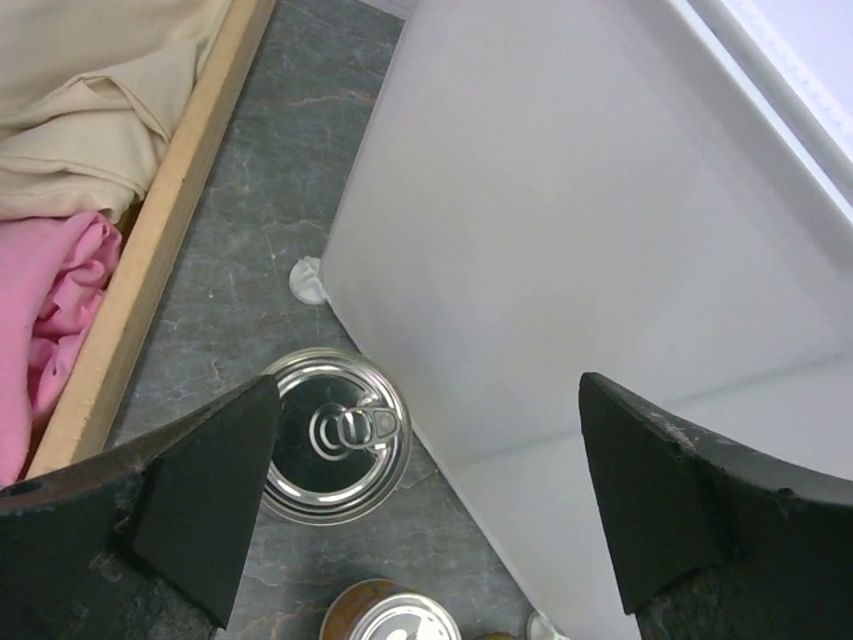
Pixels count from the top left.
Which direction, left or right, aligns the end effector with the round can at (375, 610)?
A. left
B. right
A
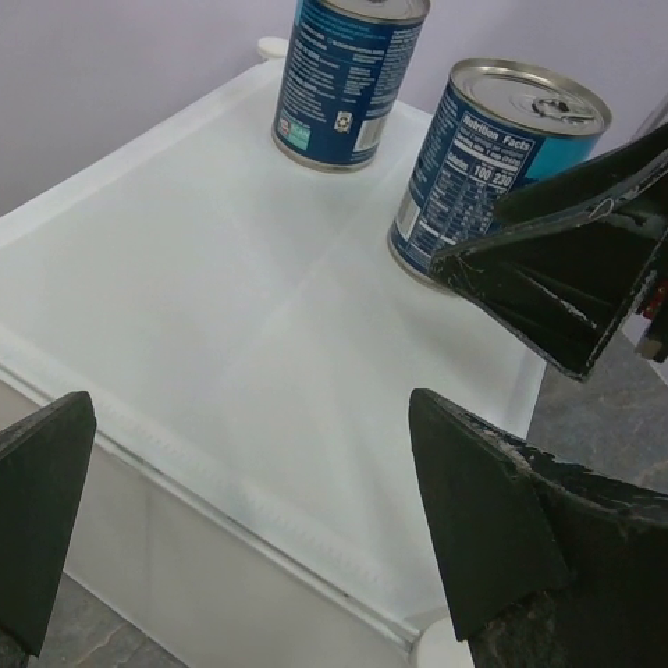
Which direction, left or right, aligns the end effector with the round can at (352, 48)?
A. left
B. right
B
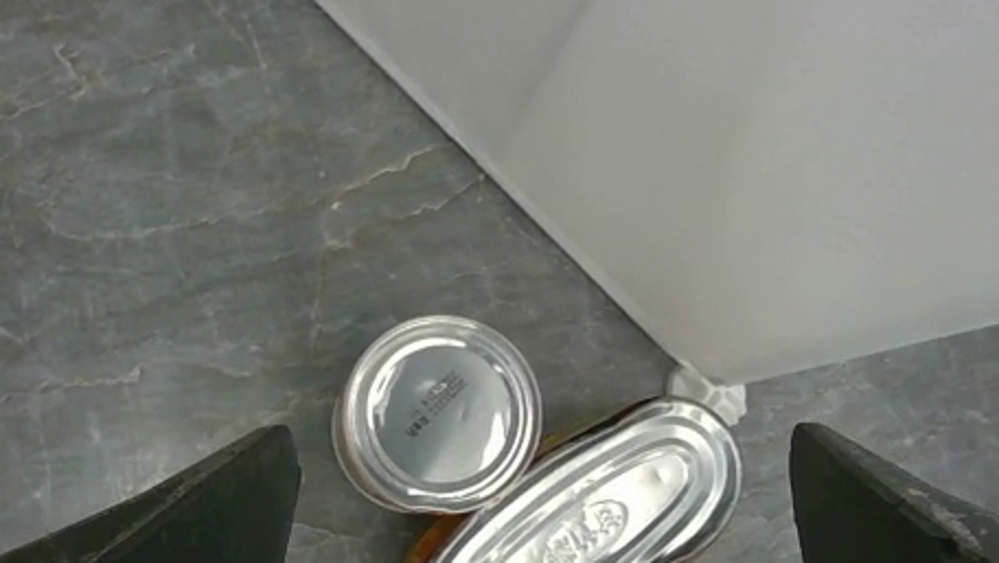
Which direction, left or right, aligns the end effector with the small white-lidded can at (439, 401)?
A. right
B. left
B
